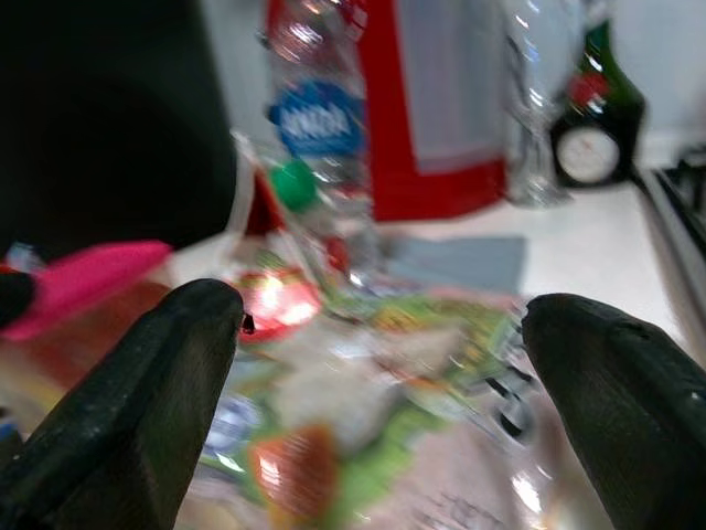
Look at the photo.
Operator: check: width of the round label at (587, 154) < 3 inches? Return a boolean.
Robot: true
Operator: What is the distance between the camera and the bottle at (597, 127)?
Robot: roughly 17.8 inches
